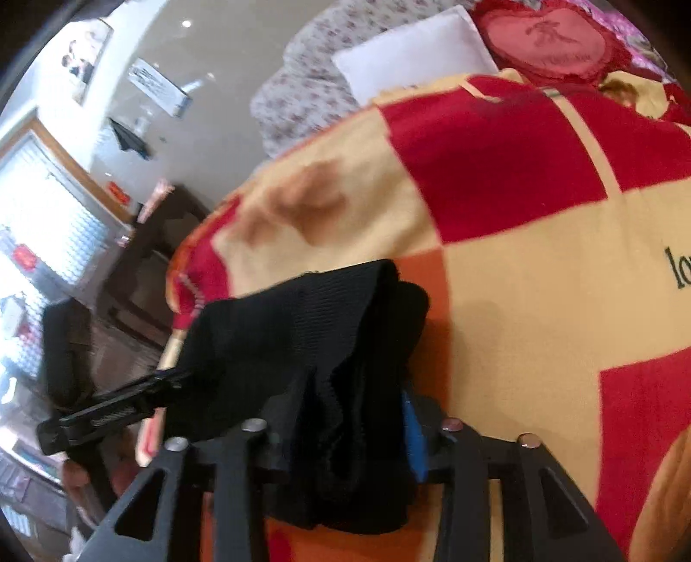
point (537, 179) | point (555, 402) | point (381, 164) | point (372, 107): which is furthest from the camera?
point (372, 107)

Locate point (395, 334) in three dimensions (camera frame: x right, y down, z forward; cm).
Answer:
(2.1, 1.2, 11.2)

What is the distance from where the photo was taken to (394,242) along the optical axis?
0.610 ft

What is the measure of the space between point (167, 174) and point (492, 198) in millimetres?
1930

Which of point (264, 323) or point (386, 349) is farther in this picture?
point (264, 323)

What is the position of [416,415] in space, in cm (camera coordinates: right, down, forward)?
(2.3, 3.6, 8.2)

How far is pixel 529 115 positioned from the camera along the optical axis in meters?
0.107

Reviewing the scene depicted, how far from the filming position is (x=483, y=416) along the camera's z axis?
107 mm

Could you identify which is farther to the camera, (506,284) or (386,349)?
(506,284)

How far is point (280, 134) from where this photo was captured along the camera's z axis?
30.33 inches

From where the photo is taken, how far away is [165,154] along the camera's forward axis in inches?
46.41

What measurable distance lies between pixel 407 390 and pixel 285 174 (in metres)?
0.354

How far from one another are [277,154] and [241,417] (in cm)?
93.9

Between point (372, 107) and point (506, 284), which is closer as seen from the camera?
point (506, 284)

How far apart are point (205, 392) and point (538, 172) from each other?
0.280m

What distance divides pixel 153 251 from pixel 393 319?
250.4 cm

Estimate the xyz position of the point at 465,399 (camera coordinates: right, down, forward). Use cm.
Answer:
(5.8, 4.5, 11.7)

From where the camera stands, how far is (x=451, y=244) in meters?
0.165

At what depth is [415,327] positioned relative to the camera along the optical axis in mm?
118

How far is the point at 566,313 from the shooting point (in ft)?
0.340

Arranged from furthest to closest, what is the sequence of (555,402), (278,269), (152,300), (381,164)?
(152,300) → (278,269) → (381,164) → (555,402)

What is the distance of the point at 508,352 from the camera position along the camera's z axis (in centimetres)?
11.6

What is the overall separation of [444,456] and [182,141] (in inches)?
68.77
